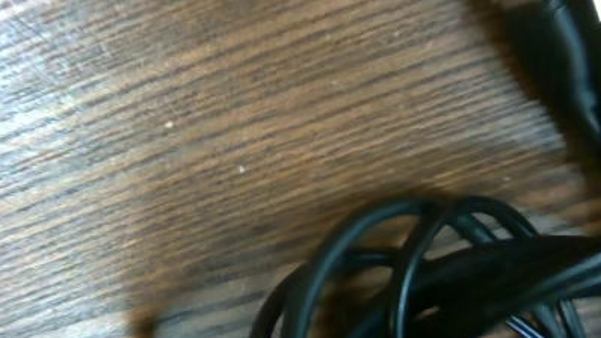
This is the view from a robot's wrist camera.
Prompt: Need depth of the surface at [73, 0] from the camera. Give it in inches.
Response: 3.1

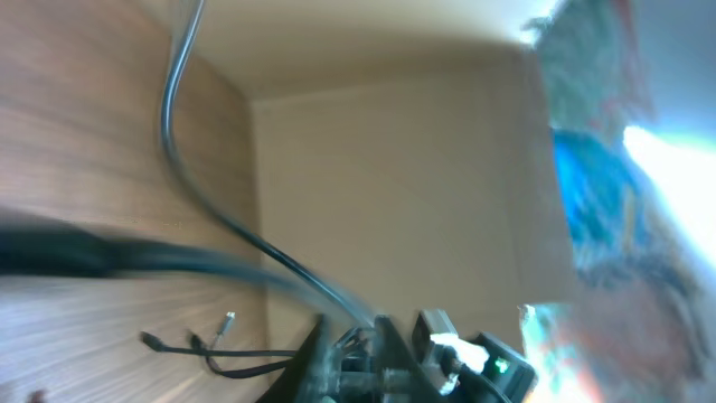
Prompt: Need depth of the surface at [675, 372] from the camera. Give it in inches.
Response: 72.6

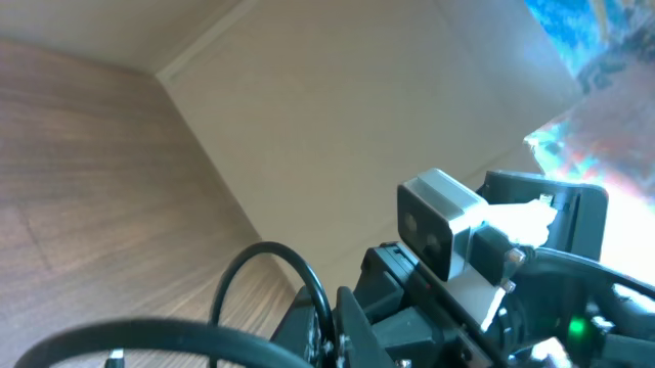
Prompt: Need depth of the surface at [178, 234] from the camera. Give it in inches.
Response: 24.5

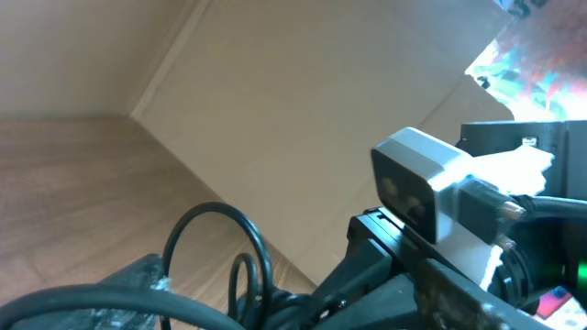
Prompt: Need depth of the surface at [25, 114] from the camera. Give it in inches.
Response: 24.3

